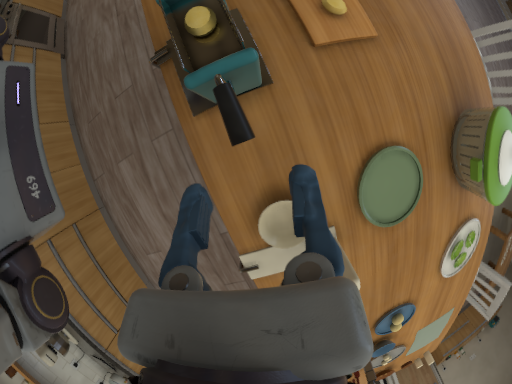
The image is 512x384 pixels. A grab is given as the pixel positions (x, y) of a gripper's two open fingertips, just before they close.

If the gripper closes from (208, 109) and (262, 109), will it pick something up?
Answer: Yes

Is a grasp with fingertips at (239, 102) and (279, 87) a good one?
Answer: No

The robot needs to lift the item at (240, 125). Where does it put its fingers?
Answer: [[214, 118], [252, 101]]

